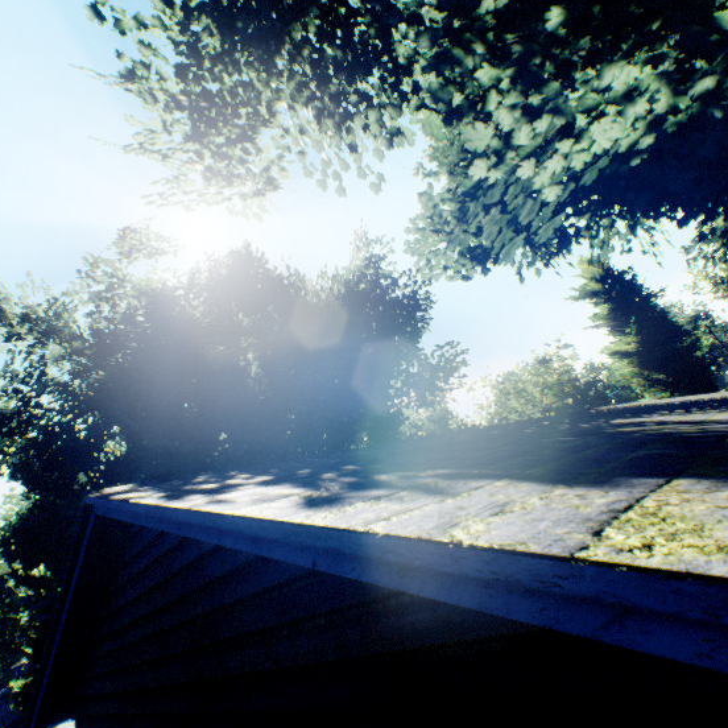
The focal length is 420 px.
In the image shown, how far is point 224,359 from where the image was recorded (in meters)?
19.5

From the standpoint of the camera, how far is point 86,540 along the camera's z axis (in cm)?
490

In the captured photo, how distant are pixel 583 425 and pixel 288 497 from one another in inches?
203

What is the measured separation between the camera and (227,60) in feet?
28.3

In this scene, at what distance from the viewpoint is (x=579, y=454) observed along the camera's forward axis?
2895mm

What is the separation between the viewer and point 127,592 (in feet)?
17.7

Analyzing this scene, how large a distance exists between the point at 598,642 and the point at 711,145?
997 centimetres

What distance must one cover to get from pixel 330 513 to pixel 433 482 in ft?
2.57

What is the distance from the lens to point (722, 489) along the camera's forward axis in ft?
4.82

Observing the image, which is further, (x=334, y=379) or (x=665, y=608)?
(x=334, y=379)

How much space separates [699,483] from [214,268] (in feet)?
75.0

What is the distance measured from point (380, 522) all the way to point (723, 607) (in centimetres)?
97

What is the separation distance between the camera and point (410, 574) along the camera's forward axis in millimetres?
1457

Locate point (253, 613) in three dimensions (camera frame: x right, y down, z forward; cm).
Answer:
(-82, 184, 318)

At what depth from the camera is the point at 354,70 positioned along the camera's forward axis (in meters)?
7.70

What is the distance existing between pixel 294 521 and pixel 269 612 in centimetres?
169

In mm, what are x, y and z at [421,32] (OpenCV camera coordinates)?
(704, -4144, 5112)

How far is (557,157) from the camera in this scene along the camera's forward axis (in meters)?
6.36

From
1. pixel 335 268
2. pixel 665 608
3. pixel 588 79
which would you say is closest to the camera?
pixel 665 608

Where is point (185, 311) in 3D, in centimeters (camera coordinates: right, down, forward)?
(-894, -259, 2057)

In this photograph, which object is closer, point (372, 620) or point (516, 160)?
point (372, 620)

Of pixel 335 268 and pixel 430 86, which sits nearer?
pixel 430 86

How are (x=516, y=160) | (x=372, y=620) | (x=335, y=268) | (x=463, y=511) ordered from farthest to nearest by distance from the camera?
(x=335, y=268), (x=516, y=160), (x=372, y=620), (x=463, y=511)
